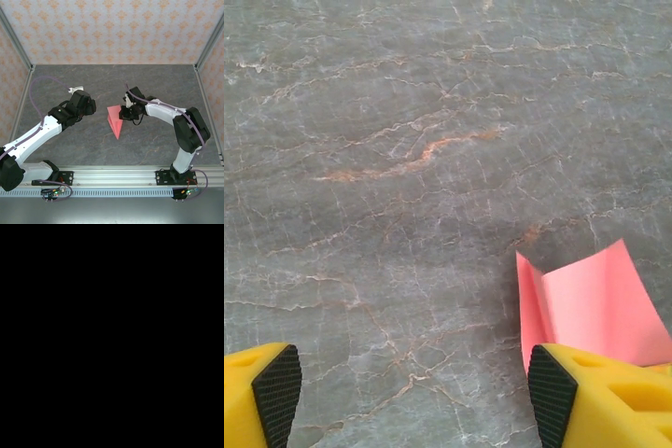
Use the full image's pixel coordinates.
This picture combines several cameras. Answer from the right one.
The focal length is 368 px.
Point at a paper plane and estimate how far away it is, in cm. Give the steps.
Pixel: (592, 309)
Edge pixels: (520, 308), (651, 301)
Size in pixels = sqrt((651 - 520)^2 + (308 - 301)^2) = 131 px
True size ≈ 10.6 cm
Depth = focal length * true size / size in pixels = 368 * 10.6 / 131 = 29.8 cm
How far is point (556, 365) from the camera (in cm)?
7.8
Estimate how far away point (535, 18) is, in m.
0.401
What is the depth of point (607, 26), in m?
0.419
